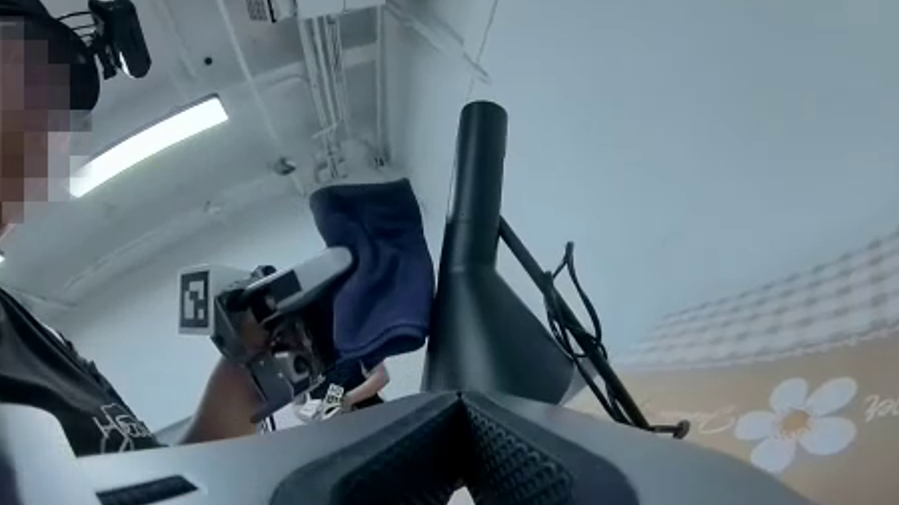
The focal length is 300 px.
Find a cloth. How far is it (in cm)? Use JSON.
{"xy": [380, 306], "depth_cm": 23.6}
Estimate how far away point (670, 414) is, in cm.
45.5
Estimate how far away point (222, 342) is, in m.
0.216
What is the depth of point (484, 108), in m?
0.253
